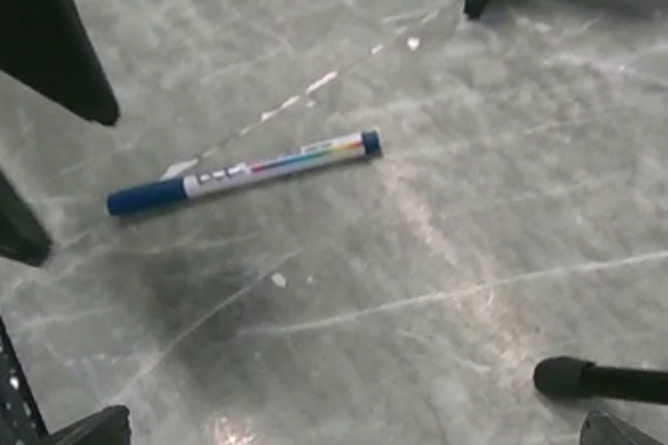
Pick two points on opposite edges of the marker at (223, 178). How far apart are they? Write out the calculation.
Actual span ≈ 14.3 cm
Opposite edges: (109, 207), (380, 140)
Apparent span = √((380 − 109)² + (207 − 140)²) = 279 px
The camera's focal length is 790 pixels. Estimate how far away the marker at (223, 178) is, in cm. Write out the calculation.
Distance from the camera = focal length × actual span ÷ apparent span = 790 × 14.3 ÷ 279 = 40.5 cm
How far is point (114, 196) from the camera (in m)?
0.402
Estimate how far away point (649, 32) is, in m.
0.382
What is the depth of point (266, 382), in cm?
36.4
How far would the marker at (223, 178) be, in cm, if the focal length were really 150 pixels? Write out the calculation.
Distance from the camera = focal length × actual span ÷ apparent span = 150 × 14.3 ÷ 279 = 7.7 cm
